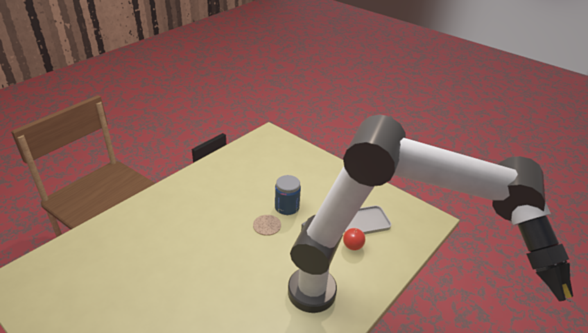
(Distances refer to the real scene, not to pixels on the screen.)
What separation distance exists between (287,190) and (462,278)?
151.7 cm

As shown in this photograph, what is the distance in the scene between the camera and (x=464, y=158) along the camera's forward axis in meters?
0.898

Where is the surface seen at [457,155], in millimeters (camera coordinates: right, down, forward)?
(331, -23, 900)

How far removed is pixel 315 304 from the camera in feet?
3.717

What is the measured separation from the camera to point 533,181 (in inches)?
35.93

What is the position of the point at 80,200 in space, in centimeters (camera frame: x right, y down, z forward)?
(-102.1, 16.0, 212.8)

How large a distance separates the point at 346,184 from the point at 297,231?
51.5 cm

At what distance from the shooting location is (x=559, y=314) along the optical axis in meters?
2.277

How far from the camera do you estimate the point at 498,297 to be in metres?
2.346

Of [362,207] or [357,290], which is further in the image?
[362,207]

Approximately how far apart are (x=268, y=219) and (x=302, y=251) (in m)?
0.388

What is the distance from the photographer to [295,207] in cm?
142.2

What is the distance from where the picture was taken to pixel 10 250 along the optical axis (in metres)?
2.451

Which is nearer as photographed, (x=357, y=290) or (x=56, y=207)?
(x=357, y=290)

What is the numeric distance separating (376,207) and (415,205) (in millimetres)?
139

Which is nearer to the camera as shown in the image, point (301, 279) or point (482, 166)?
point (482, 166)

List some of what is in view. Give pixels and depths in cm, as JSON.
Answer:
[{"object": "tray", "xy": [370, 220], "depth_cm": 143.2}, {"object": "jar", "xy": [287, 195], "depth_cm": 137.9}, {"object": "coaster", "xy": [267, 225], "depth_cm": 139.3}]

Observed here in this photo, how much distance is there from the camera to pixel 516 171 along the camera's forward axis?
94.1 cm
